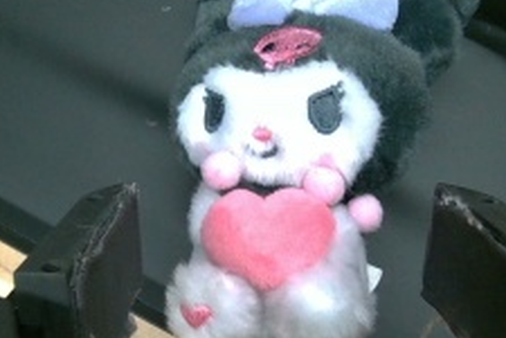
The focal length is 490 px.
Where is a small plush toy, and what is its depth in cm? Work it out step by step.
Position in the image: (309, 70)
Edges: (174, 109), (387, 179)
Span in pixels = sqrt((387 - 174)^2 + (179 - 109)^2) = 224 px
Physical span: about 6.7 cm
Distance = focal length * physical span / span in pixels = 490 * 6.7 / 224 = 14.7 cm
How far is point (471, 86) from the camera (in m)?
0.179
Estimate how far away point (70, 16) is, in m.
0.190
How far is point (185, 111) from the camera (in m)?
0.143
